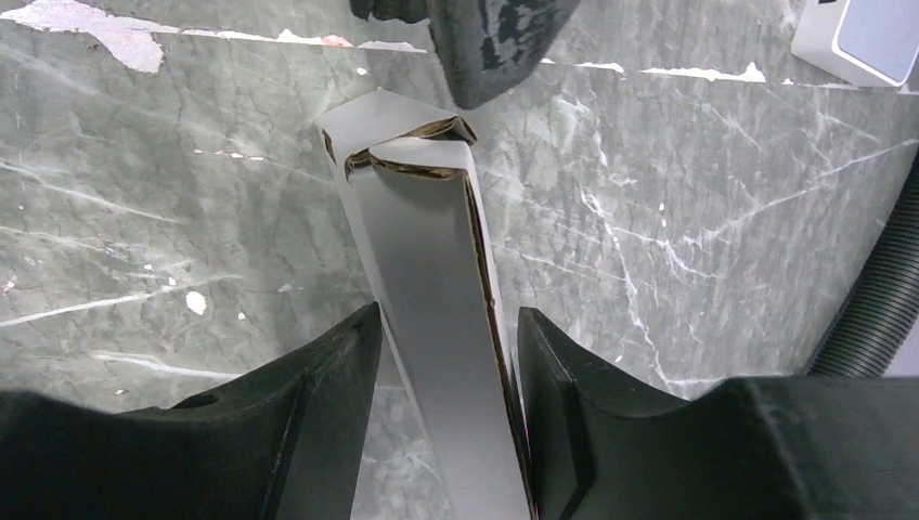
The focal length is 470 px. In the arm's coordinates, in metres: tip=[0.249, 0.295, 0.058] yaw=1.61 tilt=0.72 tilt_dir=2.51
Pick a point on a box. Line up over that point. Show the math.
Box: at (397, 141)
Going straight down, the gripper lands at: (394, 268)
Offset right in the image ≈ -0.025 m
Offset up in the image ≈ 0.058 m
Image right, in the arm's axes = (cos(yaw), sin(yaw)) = (cos(1.61), sin(1.61)) = (-0.039, 0.999)
Image up, in the arm's axes = (-sin(yaw), cos(yaw)) = (-0.999, -0.039)
Move = offset right × image right + offset up × image up = -0.025 × (-0.039, 0.999) + 0.058 × (-0.999, -0.039) = (-0.057, -0.027) m
Target = tip + move = (0.249, 0.295) + (-0.057, -0.027) = (0.192, 0.268) m
Distance to move = √((-0.057)² + (-0.027)²) = 0.063 m
Lined up before the move (within 0.02 m)? 0.063 ≥ 0.02, so no
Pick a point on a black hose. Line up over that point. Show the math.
Black hose: at (869, 329)
Going straight down, the gripper lands at: (394, 268)
Offset right in the image ≈ 0.409 m
Offset up in the image ≈ -0.119 m
Image right, in the arm's axes = (cos(yaw), sin(yaw)) = (cos(1.61), sin(1.61)) = (-0.039, 0.999)
Image up, in the arm's axes = (-sin(yaw), cos(yaw)) = (-0.999, -0.039)
Move = offset right × image right + offset up × image up = 0.409 × (-0.039, 0.999) + (-0.119) × (-0.999, -0.039) = (0.103, 0.413) m
Target = tip + move = (0.249, 0.295) + (0.103, 0.413) = (0.352, 0.708) m
Distance to move = √(0.103² + 0.413²) = 0.426 m
Lined up before the move (within 0.02 m)? 0.426 ≥ 0.02, so no
